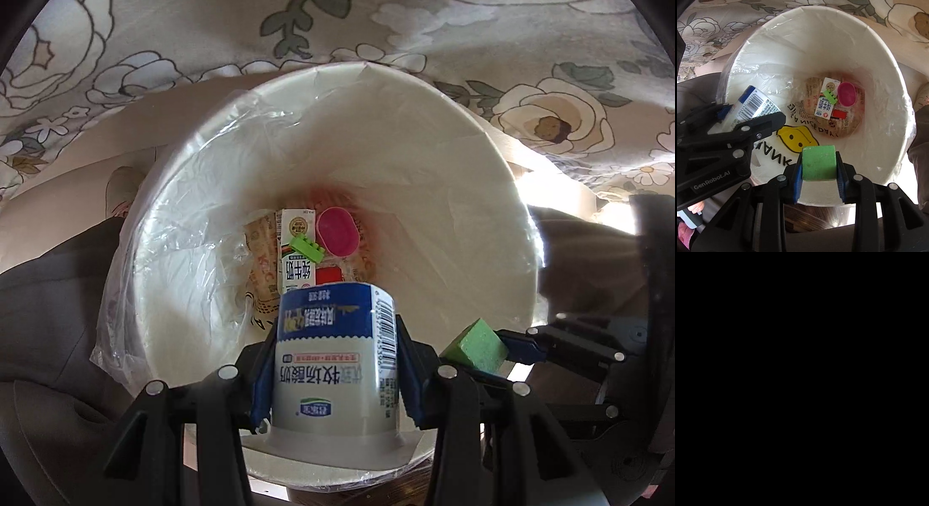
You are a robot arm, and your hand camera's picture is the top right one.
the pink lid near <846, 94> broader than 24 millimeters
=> Yes.
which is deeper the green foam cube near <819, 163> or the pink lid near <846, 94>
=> pink lid
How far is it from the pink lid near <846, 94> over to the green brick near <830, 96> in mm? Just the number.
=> 47
